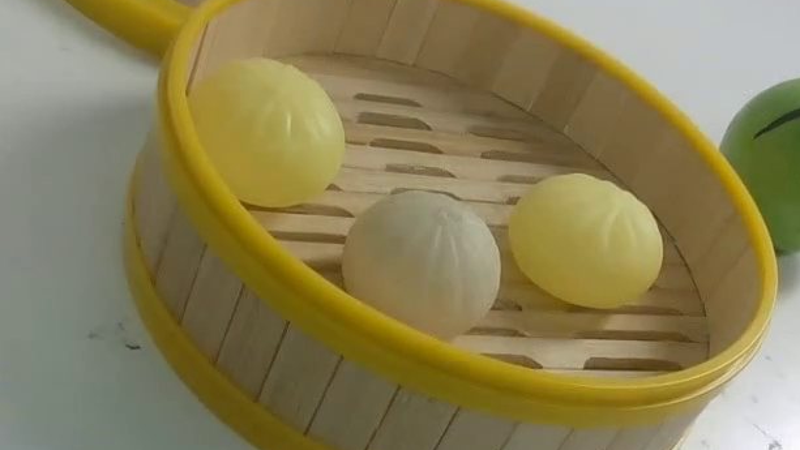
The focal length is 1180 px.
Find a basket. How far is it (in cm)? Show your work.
Location: (504, 428)
Opposite edges: (157, 114), (716, 394)
Apparent span = sqrt((716 - 157)^2 + (394 - 114)^2) = 625 px
Physical span ≈ 19.3 cm
Depth = focal length * physical span / apparent span = 1180 * 19.3 / 625 = 36.4 cm
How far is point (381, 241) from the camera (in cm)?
36.9
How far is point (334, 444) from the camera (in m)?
0.35
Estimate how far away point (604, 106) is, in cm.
48.9
